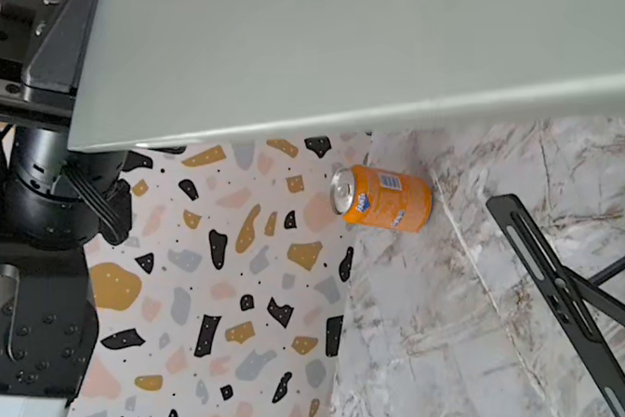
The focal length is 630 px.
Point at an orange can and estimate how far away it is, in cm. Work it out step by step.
Location: (380, 198)
Endpoints: (330, 190), (432, 206)
Span in the image = √((432 − 330)² + (206 − 190)²) = 103 px
Real span ≈ 12.5 cm
Depth = focal length × real span ÷ span in the image = 630 × 12.5 ÷ 103 = 76.5 cm
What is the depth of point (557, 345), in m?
0.581
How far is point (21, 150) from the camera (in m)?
0.321
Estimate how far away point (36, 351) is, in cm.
35.3
